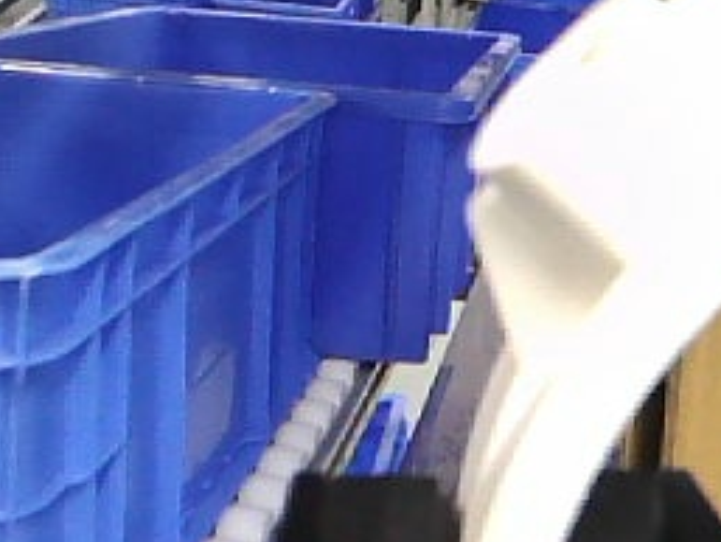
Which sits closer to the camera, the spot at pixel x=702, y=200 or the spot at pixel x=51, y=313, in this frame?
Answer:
spot at pixel x=702, y=200
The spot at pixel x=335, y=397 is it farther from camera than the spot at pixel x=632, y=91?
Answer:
yes
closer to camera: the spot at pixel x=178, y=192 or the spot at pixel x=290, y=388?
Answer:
spot at pixel x=178, y=192
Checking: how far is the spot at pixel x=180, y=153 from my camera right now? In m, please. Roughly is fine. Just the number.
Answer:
0.83
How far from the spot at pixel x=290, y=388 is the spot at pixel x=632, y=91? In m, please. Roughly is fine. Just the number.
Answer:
0.69
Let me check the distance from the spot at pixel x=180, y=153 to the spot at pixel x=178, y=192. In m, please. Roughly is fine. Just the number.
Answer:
0.31
